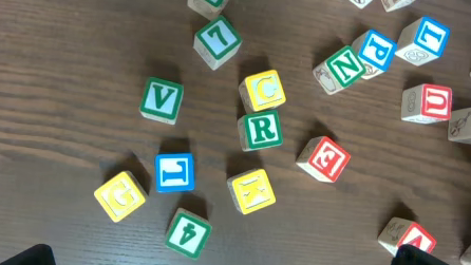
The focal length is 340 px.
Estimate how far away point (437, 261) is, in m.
0.08
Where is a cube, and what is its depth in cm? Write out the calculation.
Position in the image: (324, 158)
Edges: (306, 146), (341, 172)
Apparent span = √((341 − 306)² + (172 − 146)²) = 44 px
True span ≈ 3.7 cm
Distance from the camera = focal length × true span / apparent span = 340 × 3.7 / 44 = 28.6 cm
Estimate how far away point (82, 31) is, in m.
0.31
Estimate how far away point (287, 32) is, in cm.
33.1
